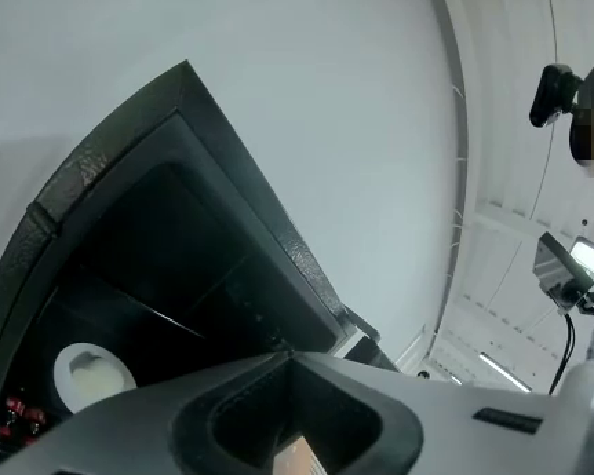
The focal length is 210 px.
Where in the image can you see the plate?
(95, 373)

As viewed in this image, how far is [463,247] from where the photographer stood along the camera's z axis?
6.559 ft

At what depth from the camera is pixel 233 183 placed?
0.380ft

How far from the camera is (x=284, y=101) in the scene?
546mm

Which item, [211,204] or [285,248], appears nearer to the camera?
[211,204]

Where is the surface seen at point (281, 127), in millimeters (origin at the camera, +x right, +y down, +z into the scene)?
(-43, -323, 572)

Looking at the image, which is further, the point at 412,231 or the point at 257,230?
the point at 412,231

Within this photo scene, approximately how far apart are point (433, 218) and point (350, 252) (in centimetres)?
89.7

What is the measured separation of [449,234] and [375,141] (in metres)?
1.519

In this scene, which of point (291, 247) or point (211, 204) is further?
point (291, 247)

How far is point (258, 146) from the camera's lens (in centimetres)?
55.5

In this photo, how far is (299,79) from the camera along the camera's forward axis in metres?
0.543

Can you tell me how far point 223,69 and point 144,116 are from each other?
1.693 ft

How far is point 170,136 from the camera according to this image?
8.7cm

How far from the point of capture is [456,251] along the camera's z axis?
208.5 cm

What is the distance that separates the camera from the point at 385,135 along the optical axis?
82.4cm

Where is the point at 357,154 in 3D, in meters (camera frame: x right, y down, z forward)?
(0.236, -0.326, 0.774)

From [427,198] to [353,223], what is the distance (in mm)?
726
